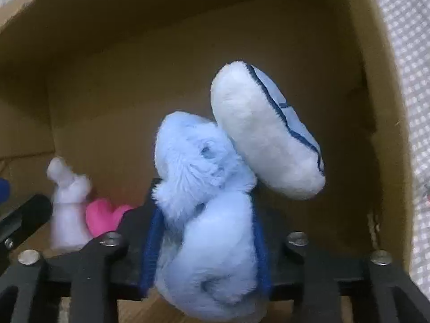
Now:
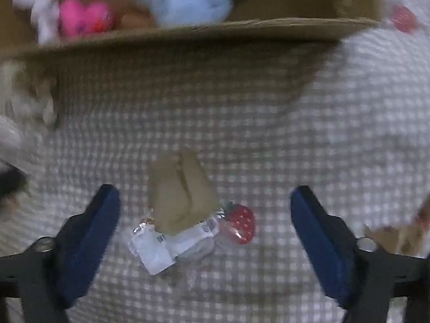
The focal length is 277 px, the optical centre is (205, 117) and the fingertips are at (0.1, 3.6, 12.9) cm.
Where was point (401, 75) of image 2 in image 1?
[427, 280]
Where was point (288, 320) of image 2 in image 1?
out of view
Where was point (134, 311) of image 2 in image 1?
out of view
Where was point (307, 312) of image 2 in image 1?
out of view
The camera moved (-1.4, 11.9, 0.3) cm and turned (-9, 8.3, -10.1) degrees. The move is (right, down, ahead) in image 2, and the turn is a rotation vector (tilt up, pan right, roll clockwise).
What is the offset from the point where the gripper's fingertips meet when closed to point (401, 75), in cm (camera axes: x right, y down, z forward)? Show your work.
Same point in image 1: (427, 280)
Lens distortion: too large to triangulate
Estimated depth: about 12.6 cm
Right of the camera: about 11.0 cm
Down from the camera: about -2.4 cm
From the fingertips = (right, down, depth) - fingertips = (11.0, -2.4, 12.6) - (0.1, 3.6, 12.9) = (10.9, -6.0, -0.3) cm
Between the fingers? no
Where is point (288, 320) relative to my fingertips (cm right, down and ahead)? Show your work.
Same point in image 1: out of view, so can't triangulate
Estimated depth: about 11.8 cm
Right of the camera: about 4.6 cm
Down from the camera: about 11.2 cm
From the fingertips = (right, down, depth) - fingertips = (4.6, 11.2, 11.8) - (0.1, 3.6, 12.9) = (4.5, 7.6, -1.1) cm
Between the fingers? no
